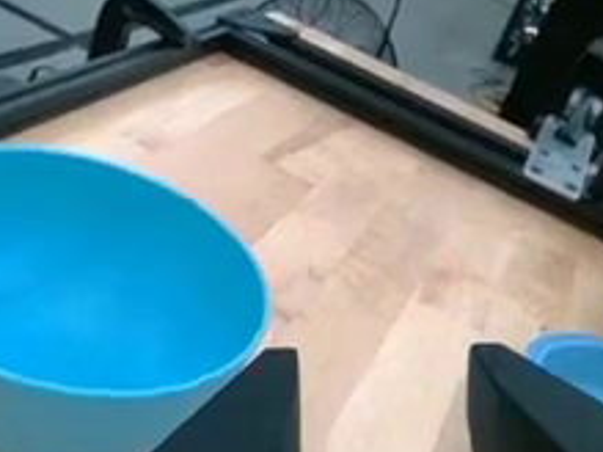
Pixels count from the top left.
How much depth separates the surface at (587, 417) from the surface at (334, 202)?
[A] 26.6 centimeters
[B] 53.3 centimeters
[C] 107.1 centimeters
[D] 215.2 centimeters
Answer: B
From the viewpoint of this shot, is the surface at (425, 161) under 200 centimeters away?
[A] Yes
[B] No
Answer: A
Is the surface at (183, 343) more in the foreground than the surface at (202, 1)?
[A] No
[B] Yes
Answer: B
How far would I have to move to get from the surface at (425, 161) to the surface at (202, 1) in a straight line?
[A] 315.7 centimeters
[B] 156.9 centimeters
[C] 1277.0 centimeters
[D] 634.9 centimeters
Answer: A
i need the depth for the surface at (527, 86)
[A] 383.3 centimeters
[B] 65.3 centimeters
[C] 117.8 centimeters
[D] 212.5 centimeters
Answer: C
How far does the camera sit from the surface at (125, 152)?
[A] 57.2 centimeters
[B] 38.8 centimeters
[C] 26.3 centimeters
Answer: A
